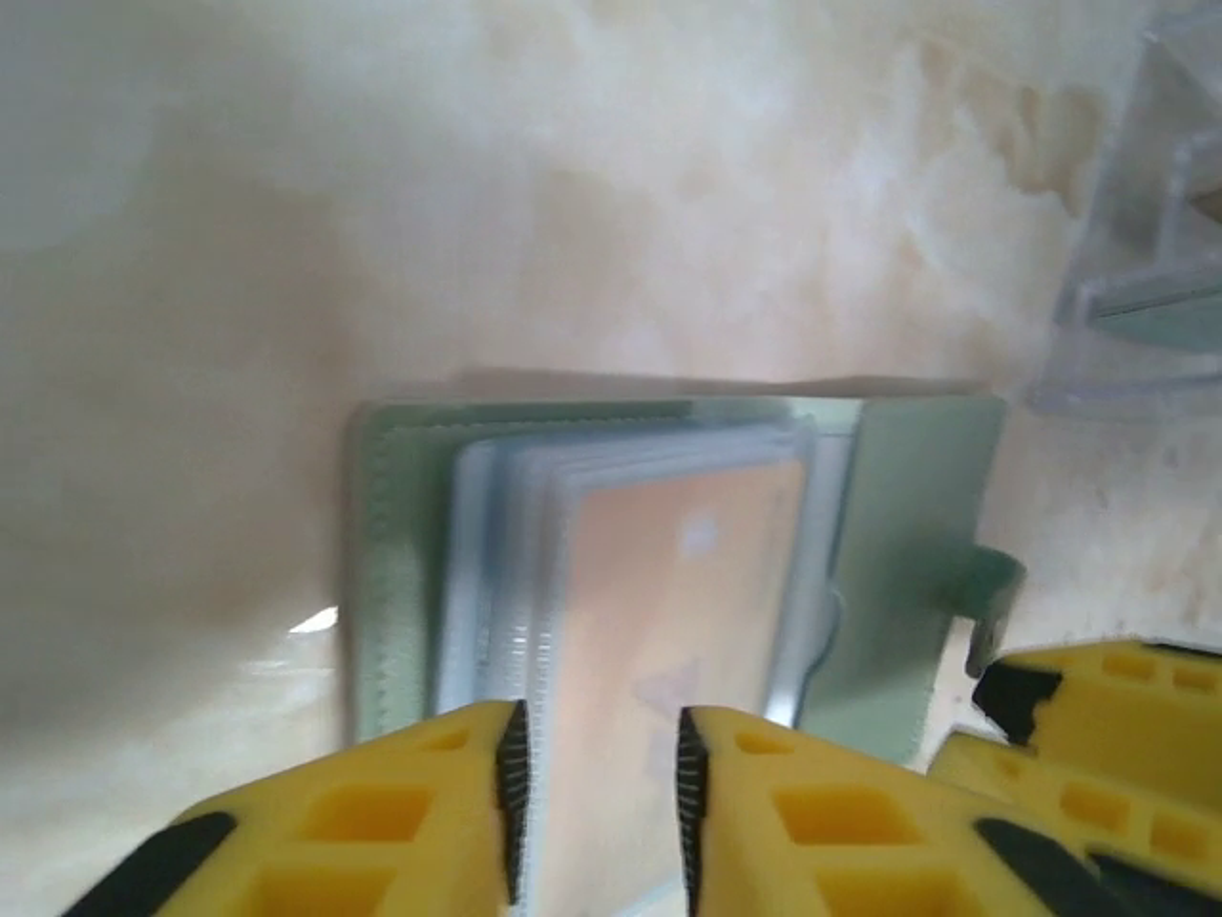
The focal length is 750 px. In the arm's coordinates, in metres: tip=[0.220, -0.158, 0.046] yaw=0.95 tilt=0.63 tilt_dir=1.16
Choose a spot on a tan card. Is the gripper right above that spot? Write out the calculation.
Tan card: at (669, 612)
Spot straight below the gripper: (499, 640)
Offset right in the image ≈ 0.032 m
Offset up in the image ≈ -0.003 m
Image right, in the arm's axes = (cos(yaw), sin(yaw)) = (cos(0.95), sin(0.95)) = (0.582, 0.813)
Image up, in the arm's axes = (-sin(yaw), cos(yaw)) = (-0.813, 0.582)
Move = offset right * image right + offset up * image up = 0.032 * (0.582, 0.813) + (-0.003) * (-0.813, 0.582) = (0.021, 0.024) m
New position = tip + move = (0.220, -0.158) + (0.021, 0.024) = (0.241, -0.134) m
Length of the move = sqrt(0.021^2 + 0.024^2) = 0.032 m
Lined up (within 0.02 m)? 0.032 >= 0.02, so no
